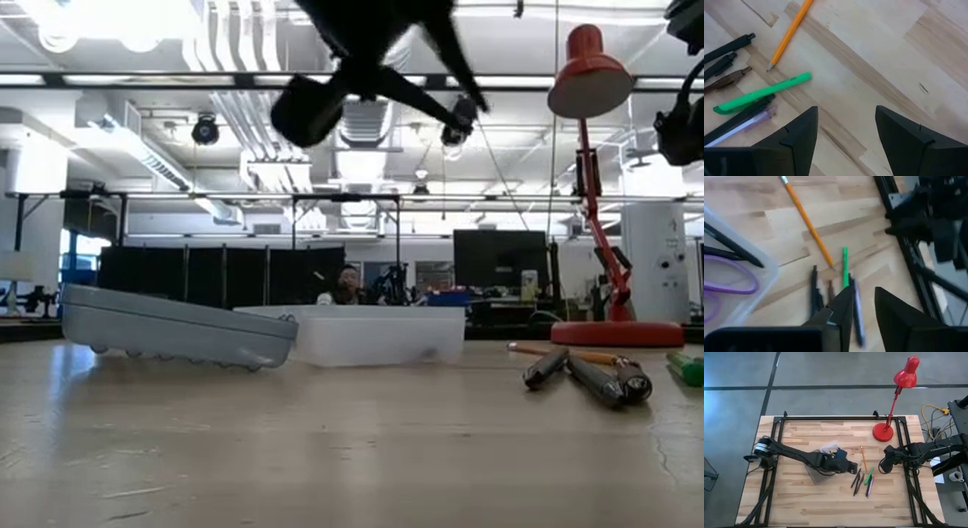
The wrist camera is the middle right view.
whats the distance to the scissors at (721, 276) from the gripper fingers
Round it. approx. 17 cm
